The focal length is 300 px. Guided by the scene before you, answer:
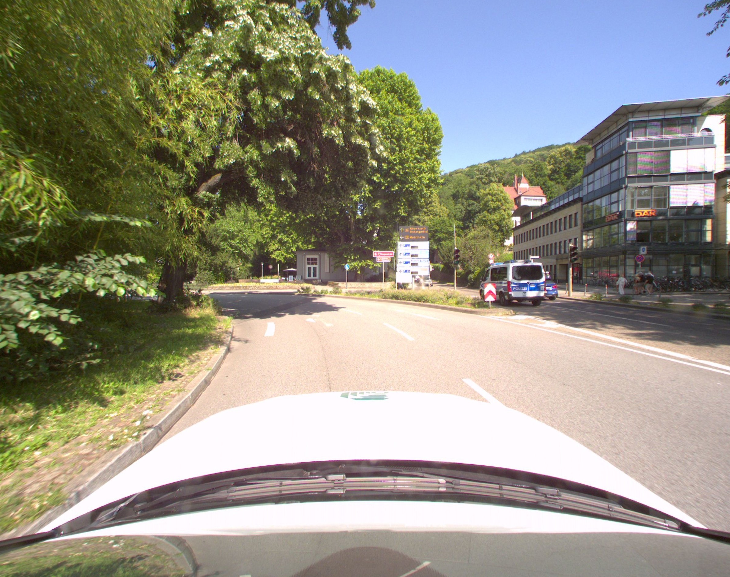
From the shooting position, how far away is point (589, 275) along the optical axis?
3601cm

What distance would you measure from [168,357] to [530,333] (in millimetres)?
8570

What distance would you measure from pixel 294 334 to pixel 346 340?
6.01ft

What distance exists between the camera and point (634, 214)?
29.5m

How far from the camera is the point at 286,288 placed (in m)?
36.1

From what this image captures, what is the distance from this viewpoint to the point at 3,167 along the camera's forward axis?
2377mm

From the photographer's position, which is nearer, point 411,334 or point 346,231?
point 411,334

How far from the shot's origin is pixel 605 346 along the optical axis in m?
6.50

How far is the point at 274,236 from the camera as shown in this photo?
69301mm

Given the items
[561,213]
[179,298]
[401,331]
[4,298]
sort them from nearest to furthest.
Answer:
[4,298] → [401,331] → [179,298] → [561,213]

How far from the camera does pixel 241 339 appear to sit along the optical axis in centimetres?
796

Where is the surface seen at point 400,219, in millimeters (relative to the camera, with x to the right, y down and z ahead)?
(5597, -11007, 47548)

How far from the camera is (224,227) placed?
43086 millimetres

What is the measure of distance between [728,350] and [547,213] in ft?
160

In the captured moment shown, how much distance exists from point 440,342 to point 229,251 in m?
38.3

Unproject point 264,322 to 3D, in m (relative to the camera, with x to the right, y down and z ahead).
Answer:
(-3.74, 1.25, 10.93)

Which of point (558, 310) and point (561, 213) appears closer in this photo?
point (558, 310)

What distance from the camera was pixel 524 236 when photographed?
57.4m

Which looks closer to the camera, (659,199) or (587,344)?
(587,344)

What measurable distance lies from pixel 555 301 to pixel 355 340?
52.1 feet

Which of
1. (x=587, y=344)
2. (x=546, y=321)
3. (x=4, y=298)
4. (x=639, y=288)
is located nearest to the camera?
(x=4, y=298)

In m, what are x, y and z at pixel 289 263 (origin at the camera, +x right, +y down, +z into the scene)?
(-20.08, -6.49, 77.76)

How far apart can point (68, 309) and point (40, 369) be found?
4.92ft
